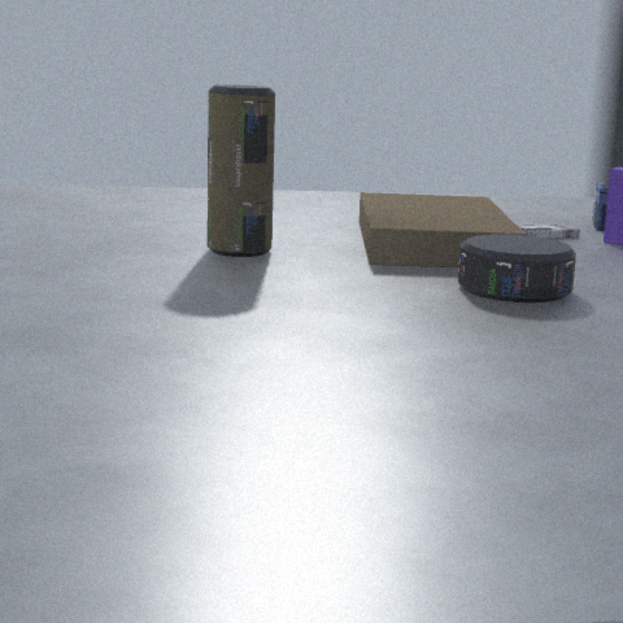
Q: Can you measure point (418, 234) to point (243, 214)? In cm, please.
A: 14.1 cm
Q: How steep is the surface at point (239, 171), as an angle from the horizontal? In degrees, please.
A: 90°
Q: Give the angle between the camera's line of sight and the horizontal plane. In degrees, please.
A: 14°
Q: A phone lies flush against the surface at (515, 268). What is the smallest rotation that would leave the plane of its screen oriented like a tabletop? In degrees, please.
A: 89°
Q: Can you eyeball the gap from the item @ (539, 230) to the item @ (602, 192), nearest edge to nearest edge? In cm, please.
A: 3.9 cm
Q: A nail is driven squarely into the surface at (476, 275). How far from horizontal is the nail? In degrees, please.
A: 0°
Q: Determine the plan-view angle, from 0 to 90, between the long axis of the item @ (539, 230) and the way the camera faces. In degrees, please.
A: 70°
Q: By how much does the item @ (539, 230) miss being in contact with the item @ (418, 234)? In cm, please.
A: 2.0 cm
